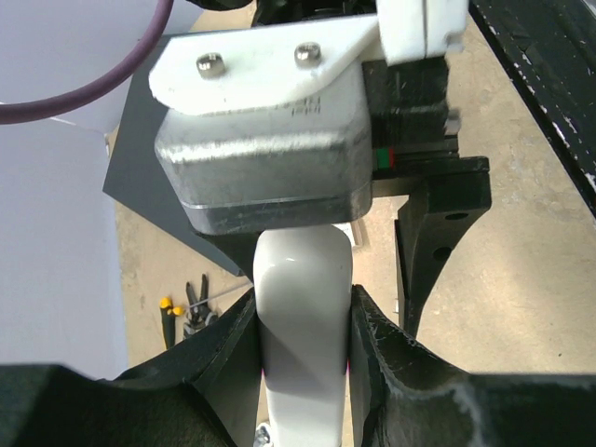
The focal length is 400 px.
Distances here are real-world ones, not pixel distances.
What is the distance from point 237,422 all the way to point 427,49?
9.1cm

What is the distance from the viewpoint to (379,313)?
112mm

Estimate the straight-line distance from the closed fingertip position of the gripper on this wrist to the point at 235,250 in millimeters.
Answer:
34

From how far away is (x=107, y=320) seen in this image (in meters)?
0.744

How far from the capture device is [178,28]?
0.735 metres

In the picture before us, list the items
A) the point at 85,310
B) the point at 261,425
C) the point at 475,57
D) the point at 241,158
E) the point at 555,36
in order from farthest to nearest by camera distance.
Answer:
the point at 85,310
the point at 261,425
the point at 475,57
the point at 555,36
the point at 241,158

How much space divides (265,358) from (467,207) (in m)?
0.079

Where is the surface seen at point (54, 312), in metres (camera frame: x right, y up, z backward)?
(-0.404, -0.148, -0.694)

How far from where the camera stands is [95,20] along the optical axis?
696 millimetres

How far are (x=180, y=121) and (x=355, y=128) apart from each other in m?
0.034

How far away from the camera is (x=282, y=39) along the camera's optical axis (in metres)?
0.083

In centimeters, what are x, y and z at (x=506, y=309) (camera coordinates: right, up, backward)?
(16.1, -6.7, -29.6)

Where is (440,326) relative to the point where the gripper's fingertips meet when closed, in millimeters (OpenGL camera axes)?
(117, -61, -183)

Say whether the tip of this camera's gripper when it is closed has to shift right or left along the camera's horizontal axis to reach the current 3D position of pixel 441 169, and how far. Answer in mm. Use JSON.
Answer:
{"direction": "right", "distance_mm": 41}

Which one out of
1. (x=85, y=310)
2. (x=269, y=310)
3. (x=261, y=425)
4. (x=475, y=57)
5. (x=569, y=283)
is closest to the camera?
(x=269, y=310)

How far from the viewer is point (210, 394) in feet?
0.246

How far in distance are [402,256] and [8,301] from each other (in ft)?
2.300

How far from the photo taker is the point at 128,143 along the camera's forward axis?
2.312 ft

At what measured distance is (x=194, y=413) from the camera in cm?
6.6

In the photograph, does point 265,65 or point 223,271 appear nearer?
point 265,65

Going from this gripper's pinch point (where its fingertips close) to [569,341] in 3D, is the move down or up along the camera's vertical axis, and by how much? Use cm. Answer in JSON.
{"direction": "down", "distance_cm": 5.6}

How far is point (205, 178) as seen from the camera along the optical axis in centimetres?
8.1

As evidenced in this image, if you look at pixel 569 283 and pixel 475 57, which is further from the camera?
pixel 475 57

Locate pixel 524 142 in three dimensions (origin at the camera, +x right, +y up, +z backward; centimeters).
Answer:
(18.0, 6.5, -30.3)

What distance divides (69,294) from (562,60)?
2.552 feet

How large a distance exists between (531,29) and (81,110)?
33.59 inches

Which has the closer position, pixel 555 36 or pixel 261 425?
pixel 555 36
